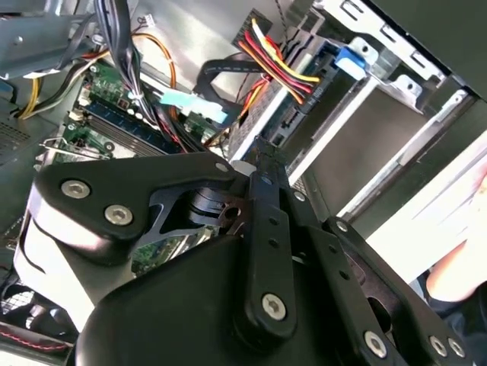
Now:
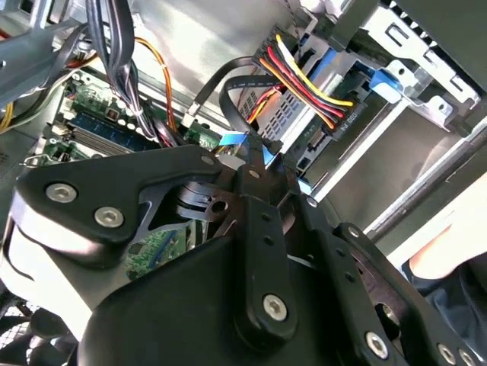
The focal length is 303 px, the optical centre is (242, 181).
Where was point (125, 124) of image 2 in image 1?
[133, 114]
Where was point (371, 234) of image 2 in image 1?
[347, 217]
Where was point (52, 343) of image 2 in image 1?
[52, 314]
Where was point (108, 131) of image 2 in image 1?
[118, 118]
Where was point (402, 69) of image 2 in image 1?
[366, 47]
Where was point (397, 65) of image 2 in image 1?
[360, 42]
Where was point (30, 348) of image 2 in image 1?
[31, 315]
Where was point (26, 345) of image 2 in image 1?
[27, 312]
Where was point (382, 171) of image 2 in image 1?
[368, 161]
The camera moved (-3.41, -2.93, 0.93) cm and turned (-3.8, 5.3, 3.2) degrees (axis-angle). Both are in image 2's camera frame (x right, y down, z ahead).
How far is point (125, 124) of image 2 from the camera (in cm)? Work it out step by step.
In image 1: (133, 114)
Lens distortion: small
Corrected for the turn = (133, 114) rotated by (3.8, -5.3, -3.2) degrees = (94, 97)
Parallax in x = 94 - 125 = -31 px
Pixels from centre = 94 - 242 = -148 px
Depth = (focal length * move right - pixels from centre * move ahead) / parallax = (303 * (-3.41) - (-148) * 0.93) / (-31) = (-1033.23 - (-137.64)) / (-31) = -895.59 / (-31) = 28.9 cm
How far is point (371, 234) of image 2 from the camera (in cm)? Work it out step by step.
In image 1: (347, 217)
Lens distortion: small
Corrected for the turn = (347, 217) rotated by (3.8, -5.3, -3.2) degrees = (317, 191)
Parallax in x = 317 - 371 = -54 px
Pixels from centre = 317 - 242 = 75 px
Depth = (focal length * move right - pixels from centre * move ahead) / parallax = (303 * (-3.41) - 75 * 0.93) / (-54) = (-1033.23 - 69.75) / (-54) = -1102.98 / (-54) = 20.4 cm
